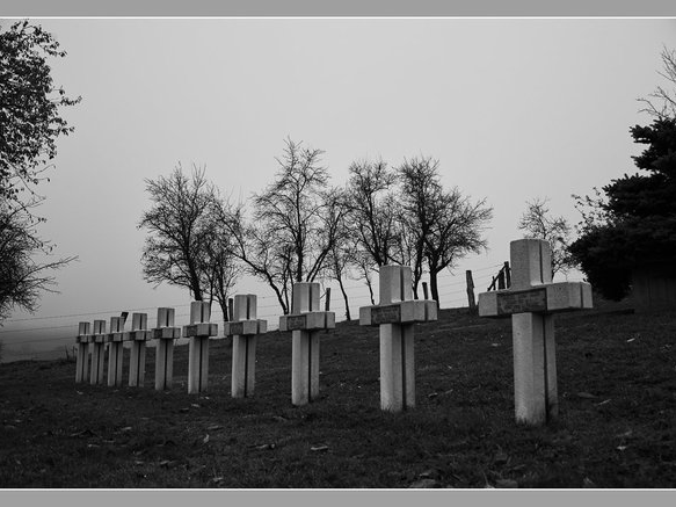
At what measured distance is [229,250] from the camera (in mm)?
29911

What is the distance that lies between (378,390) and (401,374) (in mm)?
2432

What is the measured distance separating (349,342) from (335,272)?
1440 cm

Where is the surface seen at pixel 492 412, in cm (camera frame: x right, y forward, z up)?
(192, 826, -198)

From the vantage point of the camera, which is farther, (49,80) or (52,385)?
(52,385)

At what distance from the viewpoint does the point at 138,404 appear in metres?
12.3

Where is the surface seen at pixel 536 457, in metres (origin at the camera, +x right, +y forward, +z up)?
(1.76, 5.87, -1.81)

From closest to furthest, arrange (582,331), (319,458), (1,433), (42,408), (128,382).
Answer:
1. (319,458)
2. (1,433)
3. (42,408)
4. (582,331)
5. (128,382)

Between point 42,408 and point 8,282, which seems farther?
point 8,282

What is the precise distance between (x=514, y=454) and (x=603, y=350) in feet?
22.2

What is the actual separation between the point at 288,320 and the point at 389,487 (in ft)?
21.9

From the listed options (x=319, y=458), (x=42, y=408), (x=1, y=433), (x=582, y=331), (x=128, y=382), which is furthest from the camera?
(x=128, y=382)

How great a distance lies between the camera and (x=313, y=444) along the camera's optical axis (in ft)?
23.5

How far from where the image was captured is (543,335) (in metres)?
7.50

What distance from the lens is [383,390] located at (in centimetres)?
923

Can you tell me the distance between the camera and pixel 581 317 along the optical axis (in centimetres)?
1887

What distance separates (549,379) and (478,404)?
1.81 metres

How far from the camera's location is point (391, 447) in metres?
6.65

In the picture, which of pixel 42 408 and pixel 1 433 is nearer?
pixel 1 433

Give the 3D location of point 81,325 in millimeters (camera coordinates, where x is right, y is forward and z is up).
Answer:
(-8858, 22914, -2485)

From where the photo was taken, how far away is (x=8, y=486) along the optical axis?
5870 millimetres

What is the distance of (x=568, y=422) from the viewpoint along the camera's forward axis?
7111 millimetres

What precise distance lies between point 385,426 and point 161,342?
400 inches
